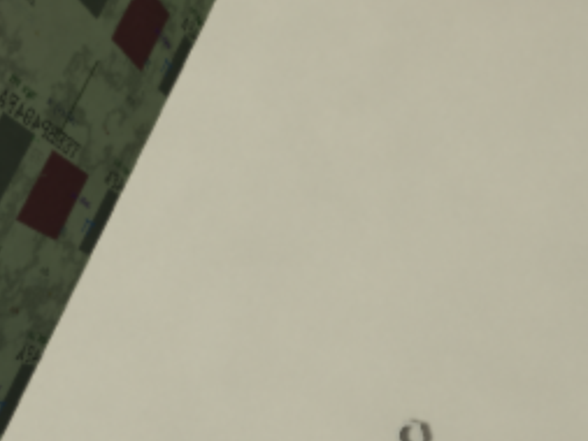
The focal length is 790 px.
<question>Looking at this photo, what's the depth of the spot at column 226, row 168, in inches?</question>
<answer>The camera is 13.2 in from the spot at column 226, row 168.</answer>
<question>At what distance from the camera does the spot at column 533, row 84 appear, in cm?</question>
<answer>The depth is 31.3 cm.</answer>
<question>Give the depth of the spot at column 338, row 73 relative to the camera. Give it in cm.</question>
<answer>Looks like 33.5 cm.</answer>
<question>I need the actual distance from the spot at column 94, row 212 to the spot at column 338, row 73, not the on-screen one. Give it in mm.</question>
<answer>Close to 666 mm.</answer>
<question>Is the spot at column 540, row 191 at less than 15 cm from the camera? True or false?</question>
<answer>False.</answer>
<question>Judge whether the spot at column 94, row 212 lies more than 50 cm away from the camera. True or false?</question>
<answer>True.</answer>
